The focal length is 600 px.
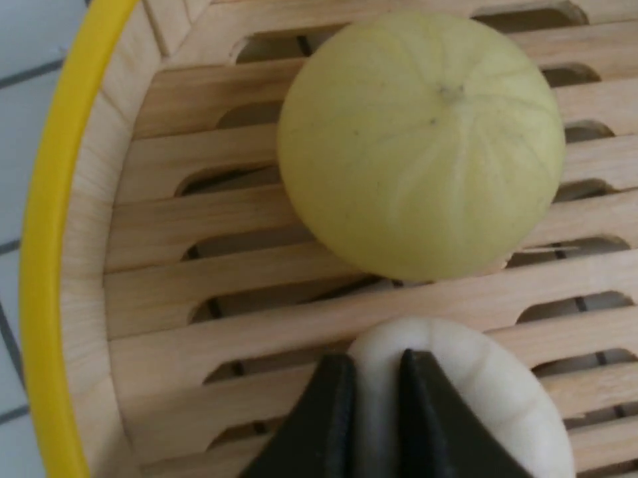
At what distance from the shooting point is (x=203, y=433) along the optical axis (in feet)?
0.391

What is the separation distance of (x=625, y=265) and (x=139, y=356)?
0.107 meters

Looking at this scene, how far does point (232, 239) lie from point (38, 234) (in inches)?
1.52

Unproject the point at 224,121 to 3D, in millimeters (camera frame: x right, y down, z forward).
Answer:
(-20, -25, 128)

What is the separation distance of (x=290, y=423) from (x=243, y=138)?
0.062 meters

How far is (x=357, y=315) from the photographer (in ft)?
0.411

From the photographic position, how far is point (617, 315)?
0.132 meters

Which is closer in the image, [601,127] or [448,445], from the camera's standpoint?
[448,445]

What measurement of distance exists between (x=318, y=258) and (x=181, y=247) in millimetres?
28

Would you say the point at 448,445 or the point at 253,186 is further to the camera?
the point at 253,186

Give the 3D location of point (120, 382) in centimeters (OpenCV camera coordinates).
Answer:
(-3.8, 2.8, 11.8)

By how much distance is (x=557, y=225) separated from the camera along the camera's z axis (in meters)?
0.134

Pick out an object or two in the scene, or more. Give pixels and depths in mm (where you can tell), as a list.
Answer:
- yellow bun (419, 145)
- steamer (43, 265): 96 mm
- white bun (485, 392): 109 mm

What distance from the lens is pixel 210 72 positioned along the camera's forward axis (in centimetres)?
12.8

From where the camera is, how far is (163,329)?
12.0cm

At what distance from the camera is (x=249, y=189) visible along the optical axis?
125 millimetres

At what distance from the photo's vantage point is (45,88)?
15.7 centimetres
